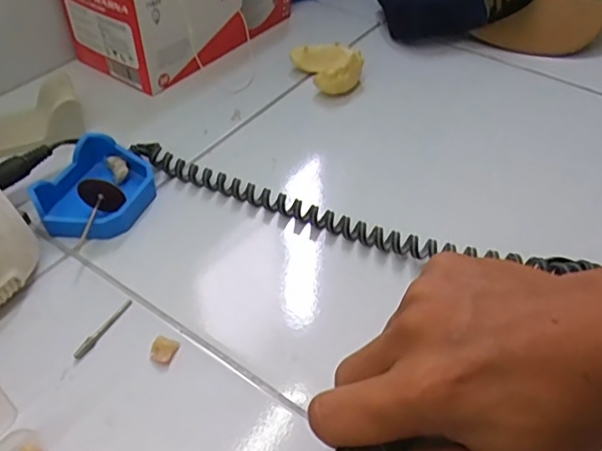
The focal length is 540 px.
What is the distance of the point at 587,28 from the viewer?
1.956ft

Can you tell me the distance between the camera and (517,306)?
0.741ft

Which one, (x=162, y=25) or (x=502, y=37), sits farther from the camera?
(x=502, y=37)

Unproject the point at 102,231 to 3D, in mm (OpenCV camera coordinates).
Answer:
(-127, 4, 345)

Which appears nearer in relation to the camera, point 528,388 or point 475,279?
point 528,388

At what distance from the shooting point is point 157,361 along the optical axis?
0.945ft

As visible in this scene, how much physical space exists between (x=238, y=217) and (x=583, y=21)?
465 millimetres

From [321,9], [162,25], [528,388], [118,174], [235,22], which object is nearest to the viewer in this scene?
[528,388]

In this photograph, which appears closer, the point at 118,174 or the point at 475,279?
the point at 475,279

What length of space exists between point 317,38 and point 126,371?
48.1 cm

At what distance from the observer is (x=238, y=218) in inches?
14.87

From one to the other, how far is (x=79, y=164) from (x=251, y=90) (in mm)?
170

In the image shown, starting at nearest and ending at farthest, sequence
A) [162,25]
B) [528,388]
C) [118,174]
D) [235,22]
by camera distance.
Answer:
[528,388], [118,174], [162,25], [235,22]

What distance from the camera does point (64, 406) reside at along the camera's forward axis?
0.272 m

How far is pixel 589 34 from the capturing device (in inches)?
23.97

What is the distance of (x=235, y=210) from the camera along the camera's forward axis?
1.239 feet

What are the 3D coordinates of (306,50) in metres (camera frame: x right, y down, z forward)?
(0.005, -0.158, 0.486)

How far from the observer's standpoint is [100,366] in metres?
0.288

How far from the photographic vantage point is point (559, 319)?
21.9cm

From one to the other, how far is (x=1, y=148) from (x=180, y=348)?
23.4 centimetres

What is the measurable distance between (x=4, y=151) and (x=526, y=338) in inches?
15.05

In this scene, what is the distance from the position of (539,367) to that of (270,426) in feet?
0.429

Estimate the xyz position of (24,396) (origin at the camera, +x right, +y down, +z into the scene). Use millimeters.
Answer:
(-141, 87, 274)
